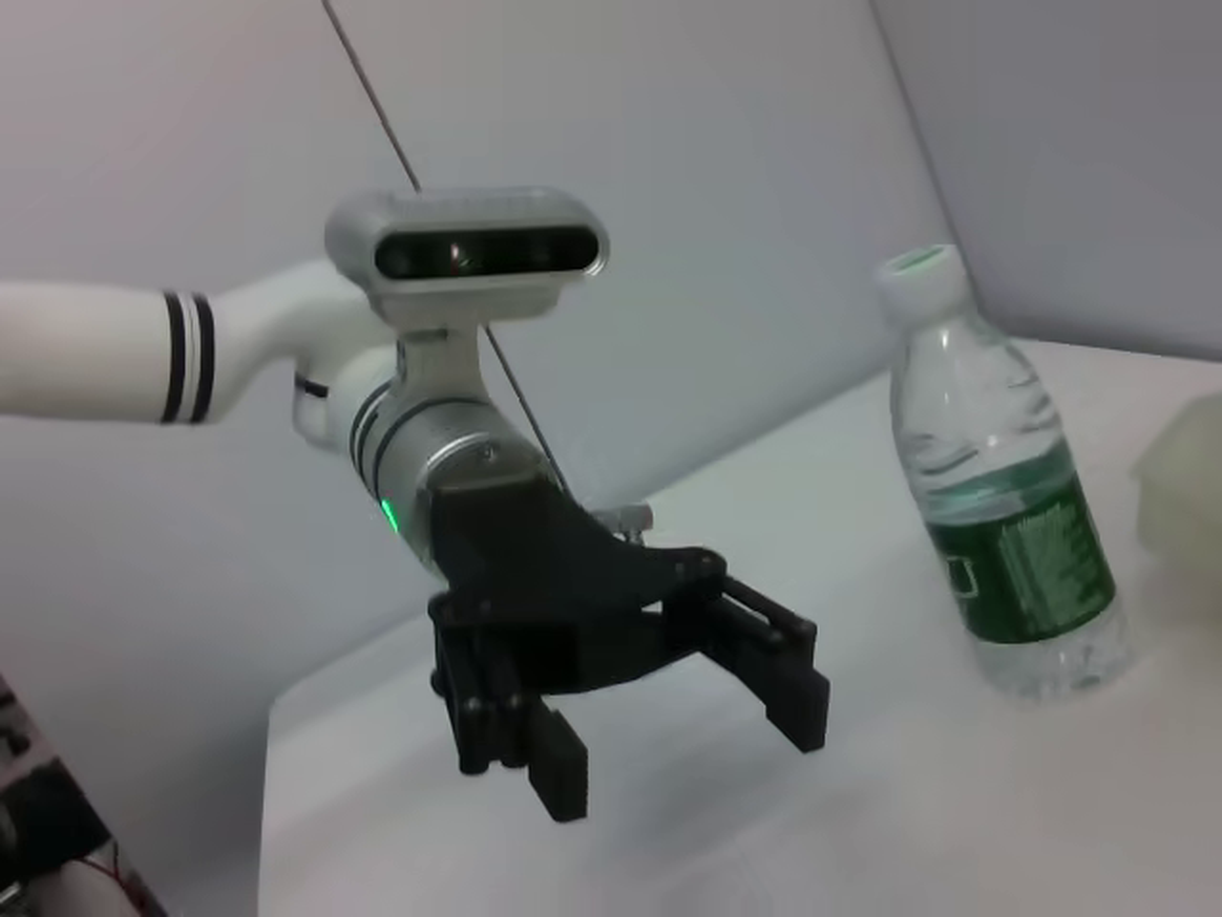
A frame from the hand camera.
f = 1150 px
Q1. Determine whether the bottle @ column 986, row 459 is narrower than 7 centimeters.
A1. Yes

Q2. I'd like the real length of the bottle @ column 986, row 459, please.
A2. Around 17.7 centimeters

